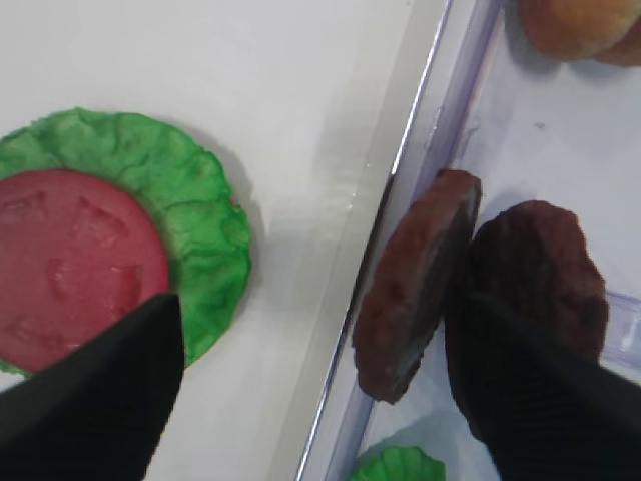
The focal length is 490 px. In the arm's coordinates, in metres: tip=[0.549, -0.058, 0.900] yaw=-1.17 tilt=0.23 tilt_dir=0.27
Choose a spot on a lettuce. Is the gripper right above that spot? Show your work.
Lettuce: pixel (141, 154)
Spot straight below the gripper: (313, 247)
Offset right in the picture ≈ -0.069 m
Offset up in the picture ≈ 0.041 m
Picture right, in the arm's axes = (cos(yaw), sin(yaw)) = (cos(-1.17), sin(-1.17)) = (0.390, -0.921)
Picture up, in the arm's axes = (-sin(yaw), cos(yaw)) = (0.921, 0.390)
Move = offset right × picture right + offset up × picture up = -0.069 × (0.390, -0.921) + 0.041 × (0.921, 0.390) = (0.011, 0.080) m
New position = tip + move = (0.549, -0.058) + (0.011, 0.080) = (0.560, 0.022) m
Length of the move = √(0.011² + 0.080²) = 0.081 m
Lined up (within 0.02 m)? 0.081 ≥ 0.02, so no
